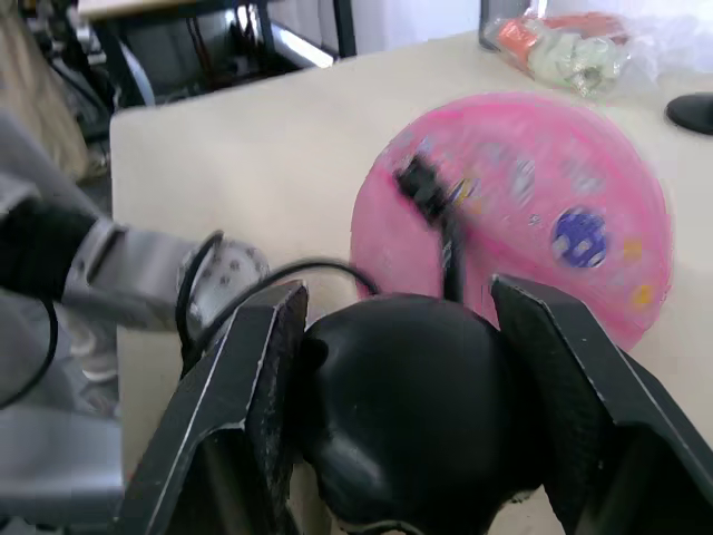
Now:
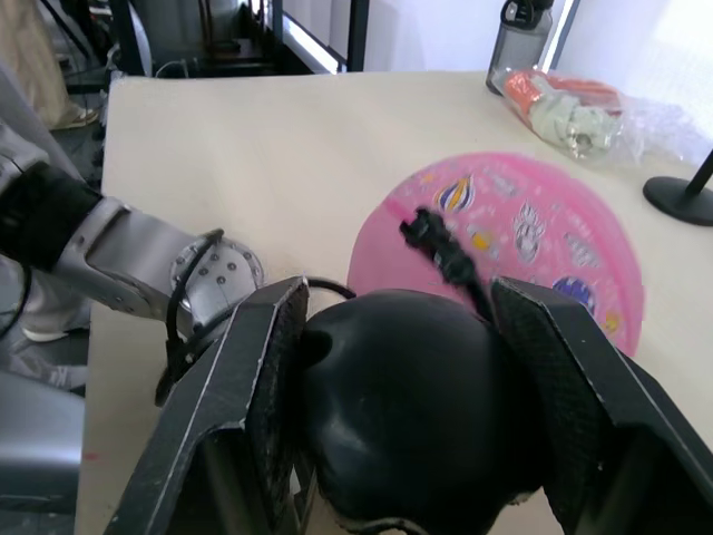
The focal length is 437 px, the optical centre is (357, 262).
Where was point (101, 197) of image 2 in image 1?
[95, 221]
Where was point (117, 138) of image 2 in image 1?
[121, 169]
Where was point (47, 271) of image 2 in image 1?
[59, 302]
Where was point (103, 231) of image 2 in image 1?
[101, 252]
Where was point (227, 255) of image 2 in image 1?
[229, 255]
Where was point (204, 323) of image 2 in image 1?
[212, 324]
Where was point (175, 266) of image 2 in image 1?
[179, 274]
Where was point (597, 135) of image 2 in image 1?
[604, 65]
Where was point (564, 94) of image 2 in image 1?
[562, 31]
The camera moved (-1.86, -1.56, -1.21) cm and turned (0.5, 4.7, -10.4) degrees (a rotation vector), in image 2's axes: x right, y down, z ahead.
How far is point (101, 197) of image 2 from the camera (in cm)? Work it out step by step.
In image 1: (95, 221)
Lens distortion: small
Corrected for the turn = (95, 221) rotated by (-0.5, -4.7, 10.4) degrees = (56, 170)
Shift in x = 56 − 101 = -45 px
Pixels from centre = 56 − 357 = -301 px
Depth = (focal length × move right − pixels from centre × move ahead) / shift = (437 × (-1.86) − (-301) × (-1.21)) / (-45) = (-812.82 − 364.21) / (-45) = -1177.03 / (-45) = 26.2 cm
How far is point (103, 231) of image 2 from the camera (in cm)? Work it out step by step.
In image 1: (101, 252)
Lens distortion: small
Corrected for the turn = (101, 252) rotated by (-0.5, -4.7, 10.4) degrees = (57, 204)
Shift in x = 57 − 103 = -46 px
Pixels from centre = 57 − 357 = -300 px
Depth = (focal length × move right − pixels from centre × move ahead) / shift = (437 × (-1.86) − (-300) × (-1.21)) / (-46) = (-812.82 − 363) / (-46) = -1175.82 / (-46) = 25.6 cm
